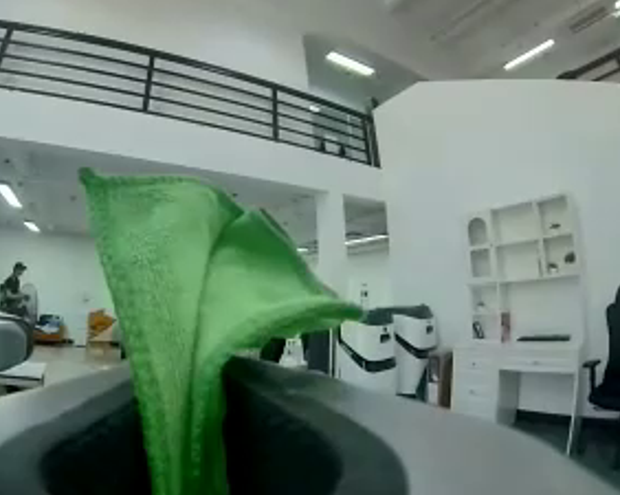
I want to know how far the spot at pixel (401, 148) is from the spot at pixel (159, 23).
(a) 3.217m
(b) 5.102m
a
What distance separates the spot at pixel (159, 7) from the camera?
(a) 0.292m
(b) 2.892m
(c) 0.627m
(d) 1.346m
b
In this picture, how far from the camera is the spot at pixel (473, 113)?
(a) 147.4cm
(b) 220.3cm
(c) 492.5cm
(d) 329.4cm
d
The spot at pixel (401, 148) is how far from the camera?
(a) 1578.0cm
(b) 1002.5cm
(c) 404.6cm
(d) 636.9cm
c
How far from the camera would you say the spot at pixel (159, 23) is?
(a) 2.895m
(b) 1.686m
a
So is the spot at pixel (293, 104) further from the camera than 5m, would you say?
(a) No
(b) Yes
a
